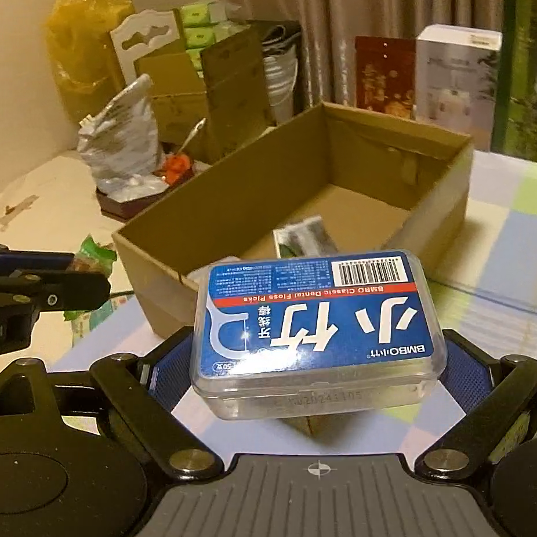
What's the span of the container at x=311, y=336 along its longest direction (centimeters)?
about 7.3 centimeters
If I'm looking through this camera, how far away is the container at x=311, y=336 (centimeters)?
about 12.4 centimeters
